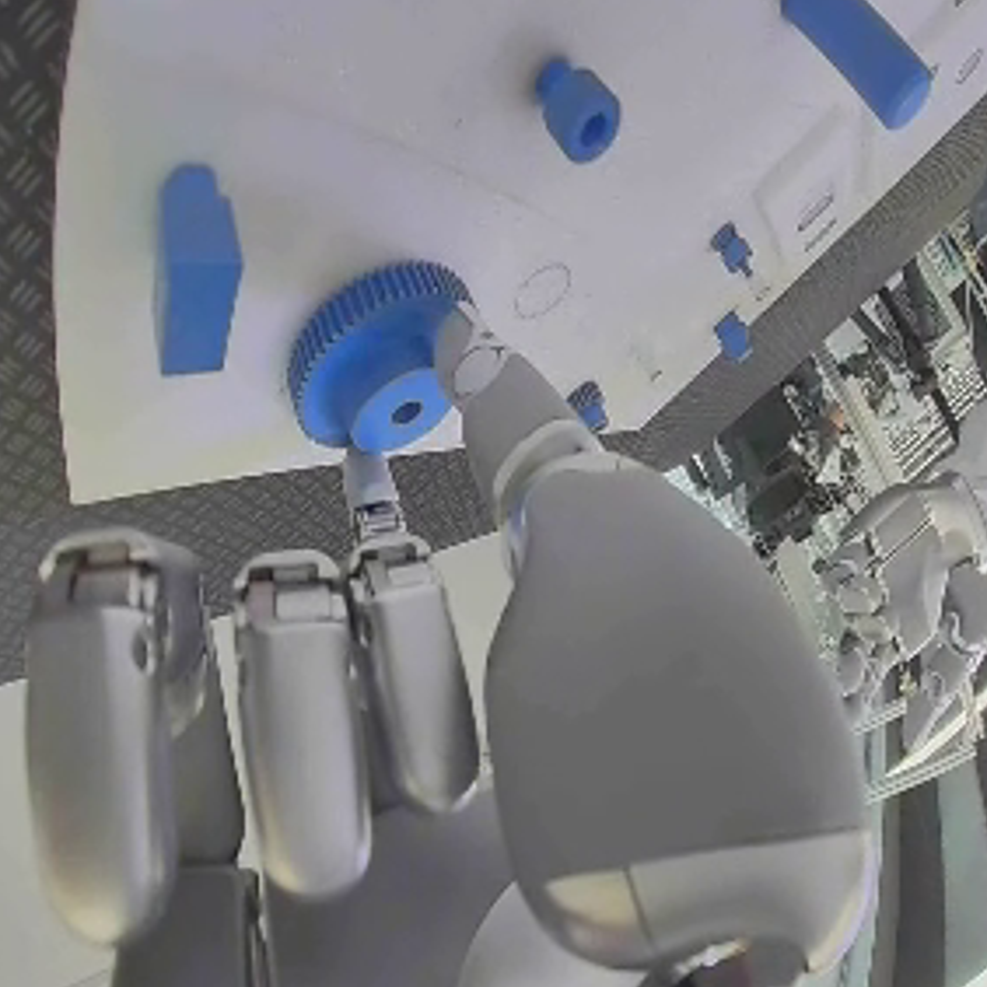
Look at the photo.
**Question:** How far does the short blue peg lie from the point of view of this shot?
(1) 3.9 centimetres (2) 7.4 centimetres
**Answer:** 2

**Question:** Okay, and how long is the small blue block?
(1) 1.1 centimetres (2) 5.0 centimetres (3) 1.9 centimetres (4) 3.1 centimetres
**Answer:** 4

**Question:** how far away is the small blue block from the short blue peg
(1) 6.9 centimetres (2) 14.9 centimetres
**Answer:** 1

